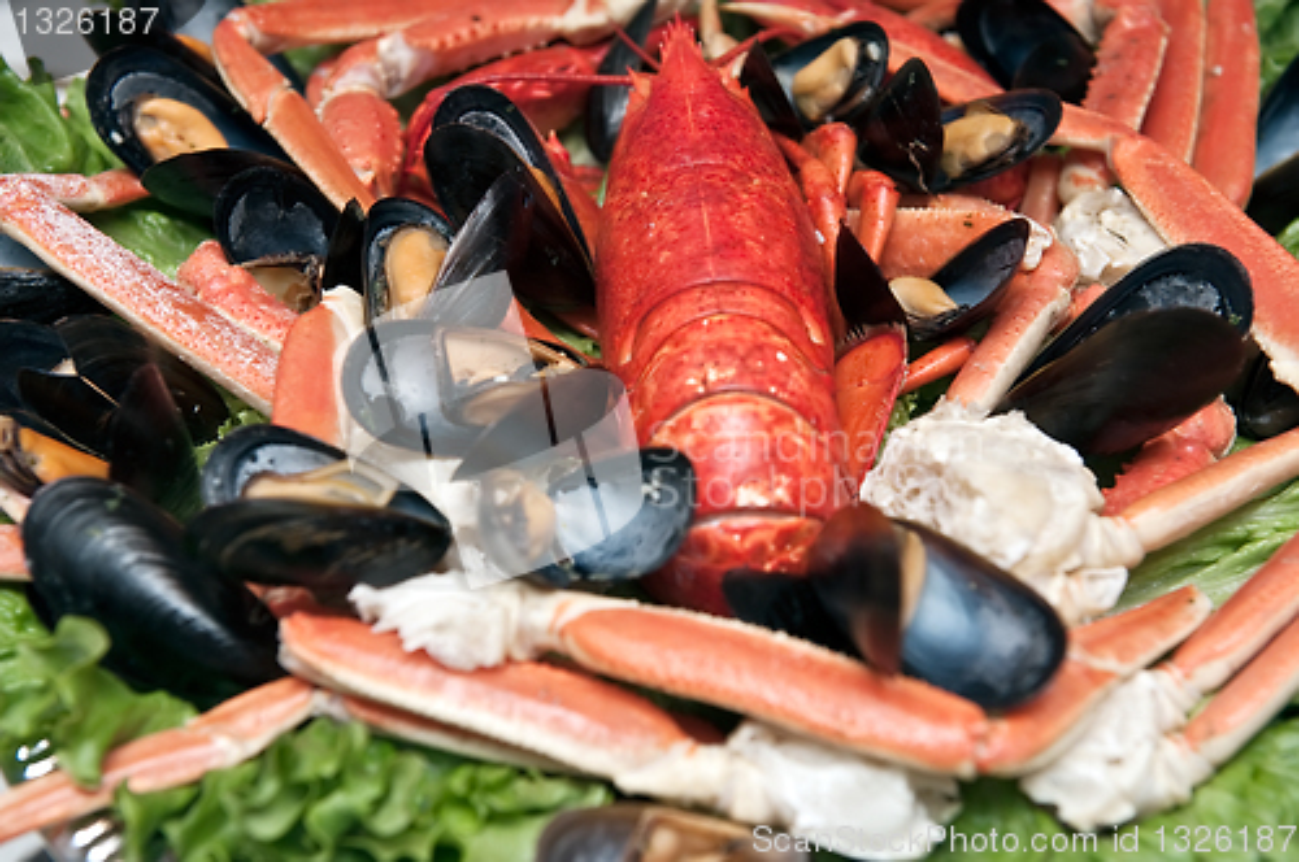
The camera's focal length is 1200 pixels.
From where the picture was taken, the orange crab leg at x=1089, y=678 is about 25.5 cm away.
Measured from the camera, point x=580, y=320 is 39.9 cm away.
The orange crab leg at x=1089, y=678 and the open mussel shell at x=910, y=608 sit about 4.2 cm from each other.
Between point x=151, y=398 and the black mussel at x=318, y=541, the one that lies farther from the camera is point x=151, y=398.
